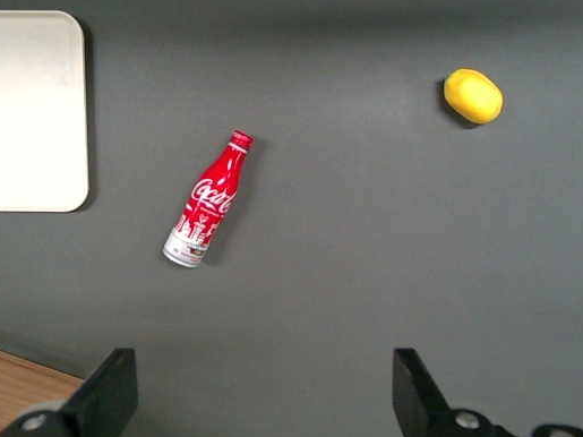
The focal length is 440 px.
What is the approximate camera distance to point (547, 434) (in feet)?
0.303

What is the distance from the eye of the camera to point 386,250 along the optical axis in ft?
2.001

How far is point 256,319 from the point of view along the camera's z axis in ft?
2.028

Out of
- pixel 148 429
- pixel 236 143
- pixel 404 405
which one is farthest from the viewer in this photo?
pixel 148 429

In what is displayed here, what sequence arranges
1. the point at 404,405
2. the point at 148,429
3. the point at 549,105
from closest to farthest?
the point at 404,405 < the point at 549,105 < the point at 148,429

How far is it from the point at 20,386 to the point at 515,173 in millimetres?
722

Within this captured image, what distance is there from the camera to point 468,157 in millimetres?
596

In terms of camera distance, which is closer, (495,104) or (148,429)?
(495,104)

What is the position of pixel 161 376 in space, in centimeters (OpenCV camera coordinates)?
(-18.6, 22.6, 62.6)

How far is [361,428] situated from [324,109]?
46.0cm

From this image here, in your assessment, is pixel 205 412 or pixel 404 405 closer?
pixel 404 405

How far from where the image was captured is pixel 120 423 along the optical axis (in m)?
0.129

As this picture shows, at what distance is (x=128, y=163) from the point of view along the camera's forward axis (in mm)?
588

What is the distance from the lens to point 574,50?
58.2cm

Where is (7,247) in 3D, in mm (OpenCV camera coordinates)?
(-395, 40, 599)

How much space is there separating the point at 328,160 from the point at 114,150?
0.291 metres

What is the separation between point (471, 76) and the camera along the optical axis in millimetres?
551

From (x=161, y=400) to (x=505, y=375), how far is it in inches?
19.62

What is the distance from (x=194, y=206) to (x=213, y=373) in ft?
0.811

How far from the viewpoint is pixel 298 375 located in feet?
2.065

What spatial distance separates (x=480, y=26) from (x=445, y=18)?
4.9cm

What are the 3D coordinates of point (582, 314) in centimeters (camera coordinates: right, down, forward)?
(41.7, 13.7, 62.8)
